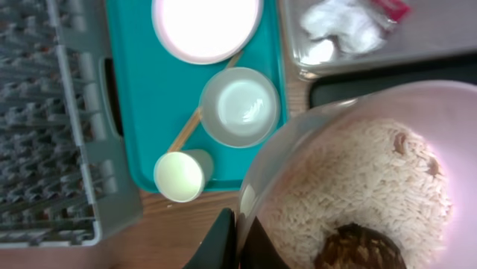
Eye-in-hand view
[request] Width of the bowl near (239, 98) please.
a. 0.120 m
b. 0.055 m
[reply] a. 0.120 m
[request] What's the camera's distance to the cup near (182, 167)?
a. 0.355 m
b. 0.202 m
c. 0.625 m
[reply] a. 0.355 m
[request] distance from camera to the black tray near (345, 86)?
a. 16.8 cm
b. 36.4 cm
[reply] b. 36.4 cm
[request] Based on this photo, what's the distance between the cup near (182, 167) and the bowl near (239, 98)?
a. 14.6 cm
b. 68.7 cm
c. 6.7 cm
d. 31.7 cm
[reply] a. 14.6 cm
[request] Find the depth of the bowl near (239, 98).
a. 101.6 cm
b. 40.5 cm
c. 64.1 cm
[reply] b. 40.5 cm
